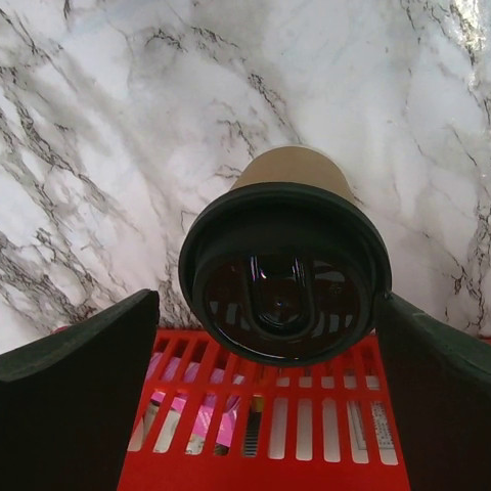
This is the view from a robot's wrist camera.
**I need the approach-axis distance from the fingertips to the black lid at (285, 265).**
1.1 centimetres

